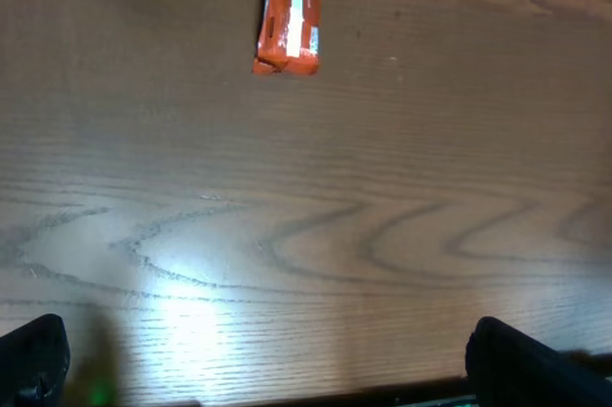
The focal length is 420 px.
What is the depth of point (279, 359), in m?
0.402
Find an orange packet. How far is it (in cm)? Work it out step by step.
Location: (289, 35)
Edge pixels: (265, 13), (319, 17)
Span in the image = √((319 − 265)² + (17 − 13)²) = 54 px
Physical span ≈ 4.0 cm
Depth = focal length × physical span ÷ span in the image = 420 × 4.0 ÷ 54 = 31.1 cm
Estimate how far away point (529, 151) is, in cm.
41.5
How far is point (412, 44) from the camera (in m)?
0.359
